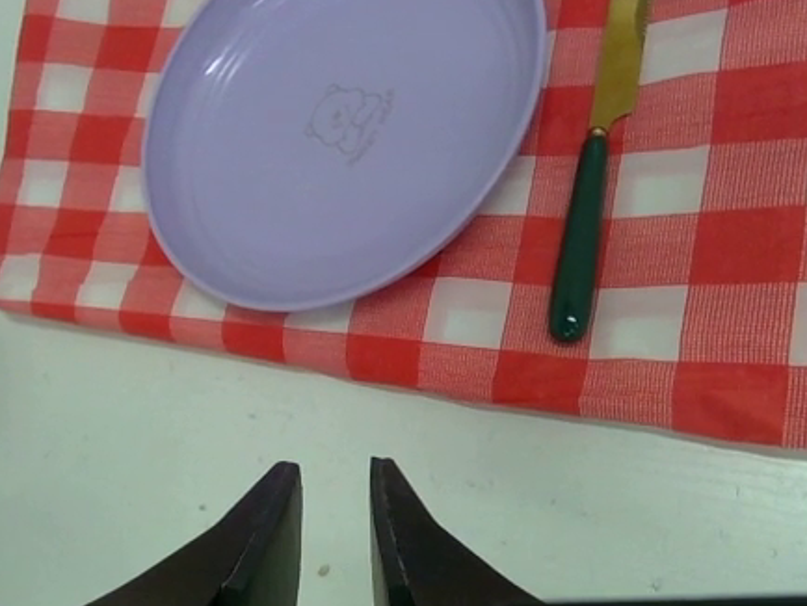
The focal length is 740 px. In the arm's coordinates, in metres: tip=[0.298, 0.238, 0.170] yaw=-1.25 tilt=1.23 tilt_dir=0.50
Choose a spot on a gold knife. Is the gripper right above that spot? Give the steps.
Gold knife: at (592, 173)
Where the gripper would land: (522, 539)
Error right in the image ≈ 0.042 m
Error up in the image ≈ 0.129 m
Image right, in the arm's axes = (cos(yaw), sin(yaw)) = (cos(-1.25), sin(-1.25)) = (0.315, -0.949)
Image up, in the arm's axes = (-sin(yaw), cos(yaw)) = (0.949, 0.315)
Move = error right * image right + error up * image up = 0.042 * (0.315, -0.949) + 0.129 * (0.949, 0.315) = (0.136, 0.001) m
Goal = tip + move = (0.298, 0.238) + (0.136, 0.001) = (0.434, 0.239) m
Distance to move = sqrt(0.136^2 + 0.001^2) = 0.136 m
Lined up (within 0.02 m)? 0.136 >= 0.02, so no
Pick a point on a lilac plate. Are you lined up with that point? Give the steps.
Lilac plate: at (348, 108)
Where the gripper would land: (522, 539)
Error right in the image ≈ -0.059 m
Error up in the image ≈ 0.196 m
Image right, in the arm's axes = (cos(yaw), sin(yaw)) = (cos(-1.25), sin(-1.25)) = (0.315, -0.949)
Image up, in the arm's axes = (-sin(yaw), cos(yaw)) = (0.949, 0.315)
Move = error right * image right + error up * image up = -0.059 * (0.315, -0.949) + 0.196 * (0.949, 0.315) = (0.167, 0.118) m
Goal = tip + move = (0.298, 0.238) + (0.167, 0.118) = (0.465, 0.356) m
Distance to move = sqrt(0.167^2 + 0.118^2) = 0.204 m
Lined up (within 0.02 m)? 0.204 >= 0.02, so no
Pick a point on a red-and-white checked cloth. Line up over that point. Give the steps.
Red-and-white checked cloth: at (804, 303)
Where the gripper would land: (522, 539)
Error right in the image ≈ 0.101 m
Error up in the image ≈ 0.066 m
Image right, in the arm's axes = (cos(yaw), sin(yaw)) = (cos(-1.25), sin(-1.25)) = (0.315, -0.949)
Image up, in the arm's axes = (-sin(yaw), cos(yaw)) = (0.949, 0.315)
Move = error right * image right + error up * image up = 0.101 * (0.315, -0.949) + 0.066 * (0.949, 0.315) = (0.094, -0.075) m
Goal = tip + move = (0.298, 0.238) + (0.094, -0.075) = (0.392, 0.163) m
Distance to move = sqrt(0.094^2 + (-0.075)^2) = 0.120 m
Lined up to begin with (within 0.02 m)? 0.120 >= 0.02, so no
